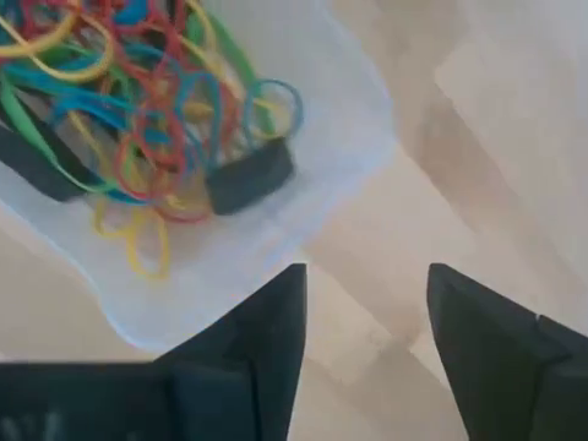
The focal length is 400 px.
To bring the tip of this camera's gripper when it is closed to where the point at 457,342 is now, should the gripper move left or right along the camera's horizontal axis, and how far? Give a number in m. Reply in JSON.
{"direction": "right", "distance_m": 0.018}

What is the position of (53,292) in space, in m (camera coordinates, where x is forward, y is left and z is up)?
(0.209, 0.121, -0.036)

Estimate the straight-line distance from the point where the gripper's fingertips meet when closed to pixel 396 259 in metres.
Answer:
0.16

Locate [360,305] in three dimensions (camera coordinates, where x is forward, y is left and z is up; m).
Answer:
(0.259, -0.044, -0.056)

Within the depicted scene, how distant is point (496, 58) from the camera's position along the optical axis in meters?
0.27

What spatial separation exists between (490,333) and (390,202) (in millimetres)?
189

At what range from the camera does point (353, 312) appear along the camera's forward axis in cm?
25.8

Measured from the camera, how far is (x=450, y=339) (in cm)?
8.7

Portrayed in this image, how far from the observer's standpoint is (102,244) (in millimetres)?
212

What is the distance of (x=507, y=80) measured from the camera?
27.0cm

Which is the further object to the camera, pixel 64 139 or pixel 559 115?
pixel 559 115

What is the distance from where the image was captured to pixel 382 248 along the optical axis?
0.26 meters

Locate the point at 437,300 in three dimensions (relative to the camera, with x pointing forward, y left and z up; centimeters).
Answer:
(9.4, -3.5, -1.9)

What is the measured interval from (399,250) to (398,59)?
122 millimetres

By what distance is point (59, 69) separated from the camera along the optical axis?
163mm

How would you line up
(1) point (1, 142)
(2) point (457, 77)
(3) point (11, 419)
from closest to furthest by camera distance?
(3) point (11, 419)
(1) point (1, 142)
(2) point (457, 77)

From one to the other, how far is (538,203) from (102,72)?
0.974 feet

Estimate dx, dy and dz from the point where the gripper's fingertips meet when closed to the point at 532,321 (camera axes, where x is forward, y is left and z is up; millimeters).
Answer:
(-40, -25, 1)

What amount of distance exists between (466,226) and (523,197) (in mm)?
55

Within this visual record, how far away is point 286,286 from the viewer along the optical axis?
89 millimetres

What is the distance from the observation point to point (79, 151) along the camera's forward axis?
18.4 cm

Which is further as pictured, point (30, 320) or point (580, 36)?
point (580, 36)

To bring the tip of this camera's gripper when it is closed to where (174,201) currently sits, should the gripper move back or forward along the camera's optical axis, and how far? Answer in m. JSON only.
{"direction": "forward", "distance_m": 0.101}

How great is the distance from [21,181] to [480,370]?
0.700 ft

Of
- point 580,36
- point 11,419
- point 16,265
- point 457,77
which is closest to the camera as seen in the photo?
point 11,419

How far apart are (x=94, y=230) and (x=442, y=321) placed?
182mm

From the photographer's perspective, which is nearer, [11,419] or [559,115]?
[11,419]
